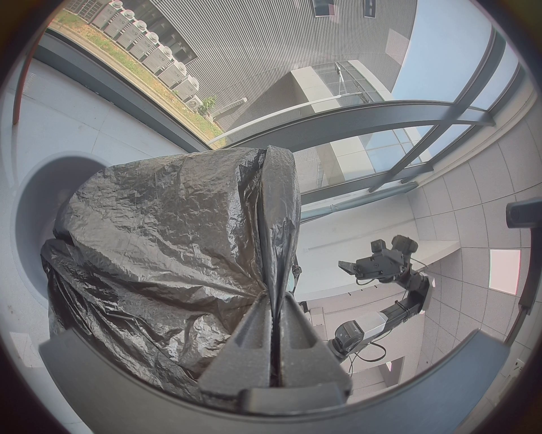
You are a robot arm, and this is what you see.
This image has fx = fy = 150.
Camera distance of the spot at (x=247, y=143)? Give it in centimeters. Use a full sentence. Along the camera's viewing axis, the spot at (x=247, y=143) is 82.1 centimeters out.
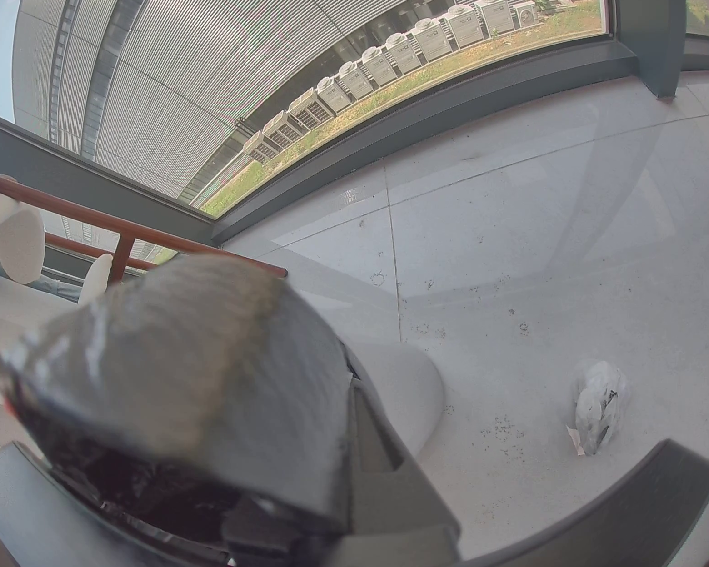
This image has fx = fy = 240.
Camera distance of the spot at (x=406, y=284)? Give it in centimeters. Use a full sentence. Along the camera's viewing axis, the spot at (x=406, y=284) is 41.7 centimeters out.
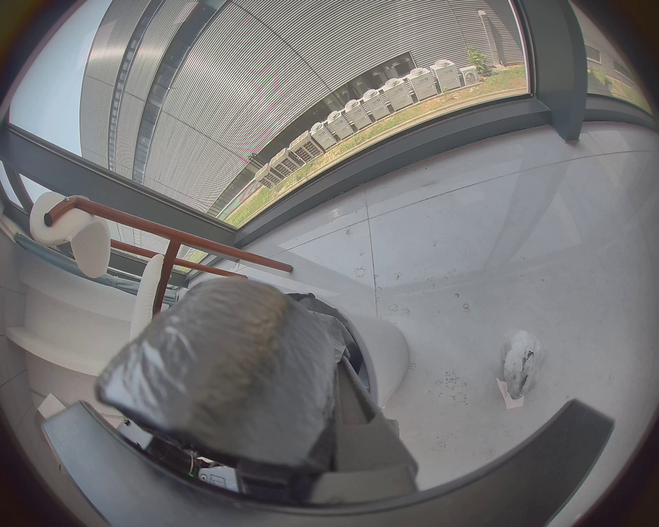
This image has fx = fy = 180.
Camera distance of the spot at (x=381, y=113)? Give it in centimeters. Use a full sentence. Along the camera's viewing axis, the spot at (x=381, y=113) is 38.8 centimeters out.
